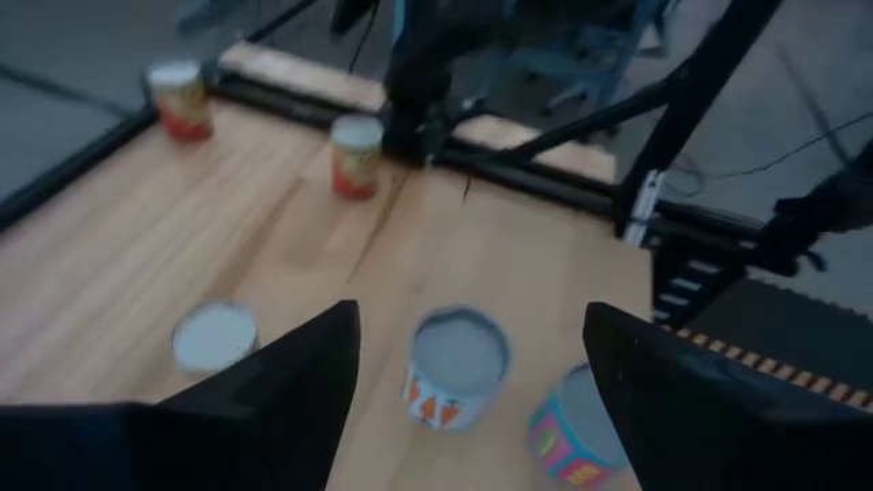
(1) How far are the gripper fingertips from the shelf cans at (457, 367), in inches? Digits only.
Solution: 7.0
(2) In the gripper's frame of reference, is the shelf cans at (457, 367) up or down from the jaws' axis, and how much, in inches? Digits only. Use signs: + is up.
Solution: -4.3
